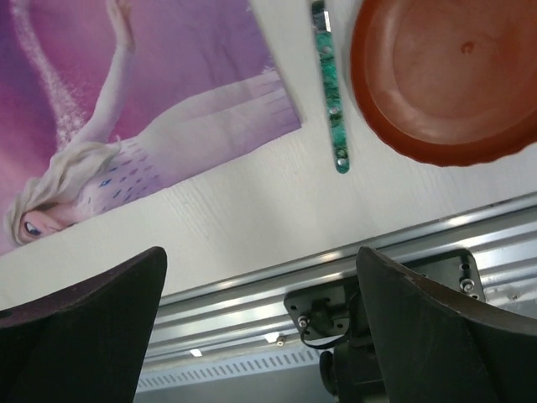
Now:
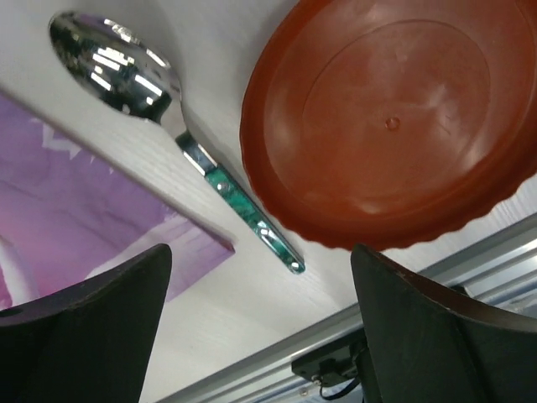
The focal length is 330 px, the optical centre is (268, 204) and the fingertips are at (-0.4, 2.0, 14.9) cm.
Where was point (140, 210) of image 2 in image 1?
[248, 55]
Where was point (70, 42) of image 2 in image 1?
out of view
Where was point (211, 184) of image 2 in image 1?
[317, 45]
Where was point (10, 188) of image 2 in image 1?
out of view
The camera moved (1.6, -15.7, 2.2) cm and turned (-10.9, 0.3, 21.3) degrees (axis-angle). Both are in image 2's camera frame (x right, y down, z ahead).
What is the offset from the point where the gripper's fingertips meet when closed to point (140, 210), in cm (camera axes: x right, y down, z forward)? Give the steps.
Same point in image 1: (248, 55)
Lens distortion: small
Corrected for the turn = (248, 55) rotated by (10.9, -0.3, -21.3) degrees = (173, -7)
Parallax in y = -7 - 210 = -217 px
Pixels from centre = -7 - 204 = -211 px
Depth = (focal length * move down - pixels from centre * move ahead) / parallax = (330 * (-15.7) - (-211) * 2.2) / (-217) = (-5181 - (-464.2)) / (-217) = -4716.8 / (-217) = 21.7 cm
Right of the camera = (x - centre x) * depth / focal length = (140 - 268) * 21.7 / 330 = -8.4 cm
Down from the camera = (y - centre y) * depth / focal length = (210 - 204) * 21.7 / 330 = 0.4 cm
Offset = (right, down, depth) - fingertips = (-8.4, 0.4, 21.7) - (-0.4, 2.0, 14.9) = (-8.0, -1.6, 6.8) cm
Between the fingers? no
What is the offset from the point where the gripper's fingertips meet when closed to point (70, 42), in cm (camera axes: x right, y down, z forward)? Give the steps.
Same point in image 1: out of view, so can't triangulate
Depth by eye ~ 13.1 cm
Right of the camera ~ -8.0 cm
Down from the camera ~ -6.5 cm
Offset = (right, down, depth) - fingertips = (-8.0, -6.5, 13.1) - (-0.4, 2.0, 14.9) = (-7.6, -8.5, -1.8) cm
Between the fingers? no
